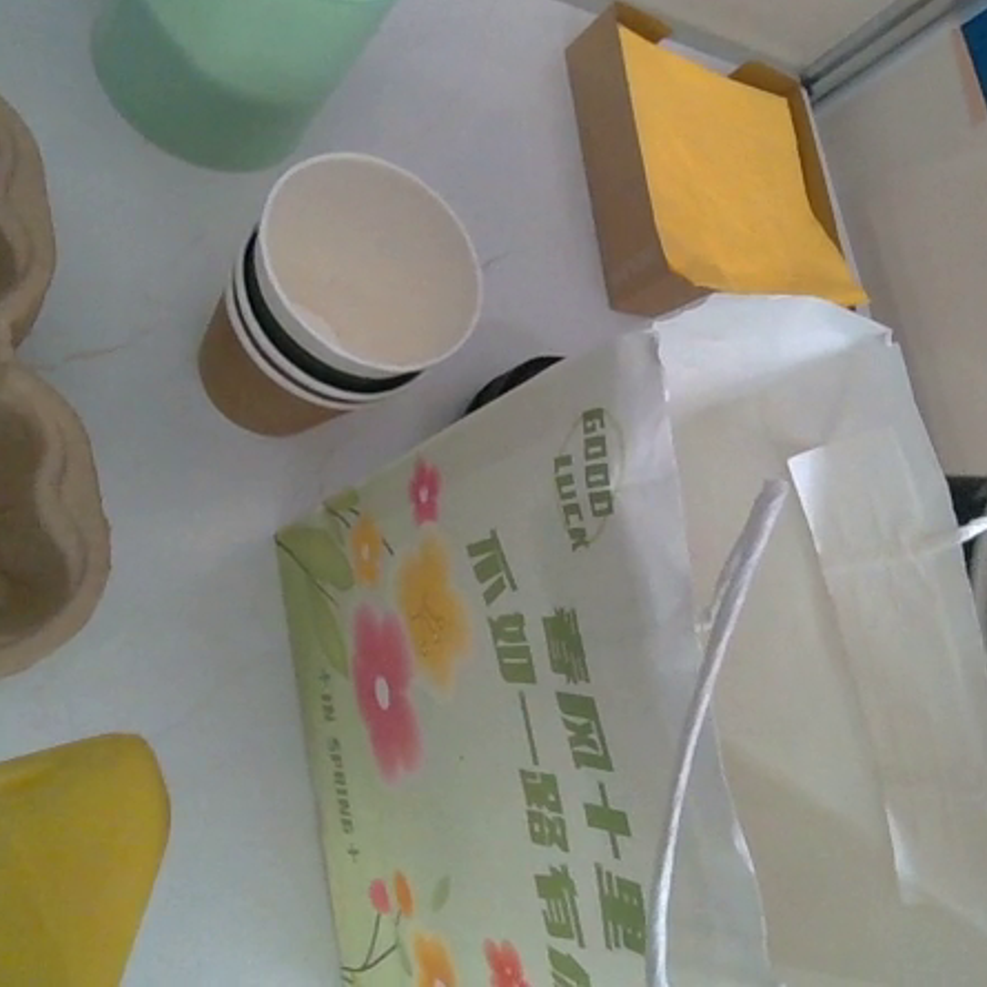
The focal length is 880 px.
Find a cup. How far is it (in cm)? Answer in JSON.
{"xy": [353, 287], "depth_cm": 38.4}
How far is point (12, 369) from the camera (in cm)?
28.7
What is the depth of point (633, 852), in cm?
20.8
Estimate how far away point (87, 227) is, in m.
0.39
